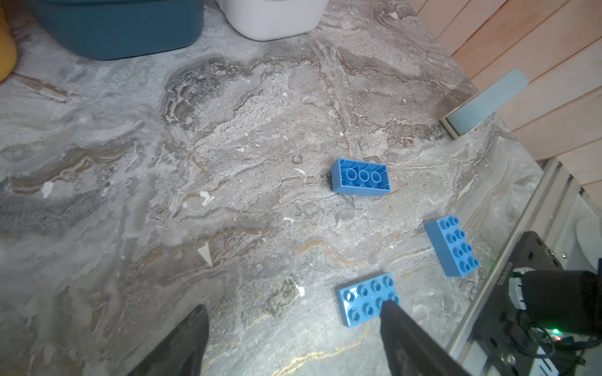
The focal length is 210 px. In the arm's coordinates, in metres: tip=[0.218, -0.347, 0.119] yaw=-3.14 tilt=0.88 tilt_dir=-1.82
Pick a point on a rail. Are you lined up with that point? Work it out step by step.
Rail: at (524, 227)
Going straight down, the gripper lands at: (262, 296)
Gap right in the image ≈ 0.400 m
Gap up in the image ≈ 0.084 m
Image right, in the arm's axes = (cos(yaw), sin(yaw)) = (cos(-3.14), sin(-3.14)) = (-1.000, -0.002)
Image up, in the arm's axes = (-sin(yaw), cos(yaw)) = (0.002, -1.000)
Move = gap right × image right + gap up × image up = 0.400 × (-1.000, -0.002) + 0.084 × (0.002, -1.000) = (-0.400, -0.085) m
Goal = tip + move = (0.218, -0.347) + (-0.400, -0.085) = (-0.182, -0.432) m
Length of the move = √((-0.400)² + (-0.085)²) = 0.409 m
Lined up (within 0.02 m)? 0.409 ≥ 0.02, so no
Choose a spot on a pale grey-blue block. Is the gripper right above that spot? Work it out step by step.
Pale grey-blue block: at (489, 101)
Going straight down, the gripper lands at: (262, 296)
Gap right in the image ≈ 0.304 m
Gap up in the image ≈ 0.239 m
Image right, in the arm's axes = (cos(yaw), sin(yaw)) = (cos(-3.14), sin(-3.14)) = (-1.000, -0.002)
Image up, in the arm's axes = (-sin(yaw), cos(yaw)) = (0.002, -1.000)
Move = gap right × image right + gap up × image up = 0.304 × (-1.000, -0.002) + 0.239 × (0.002, -1.000) = (-0.304, -0.240) m
Goal = tip + move = (0.218, -0.347) + (-0.304, -0.240) = (-0.086, -0.587) m
Length of the move = √((-0.304)² + (-0.240)²) = 0.387 m
Lined up (within 0.02 m)? 0.387 ≥ 0.02, so no
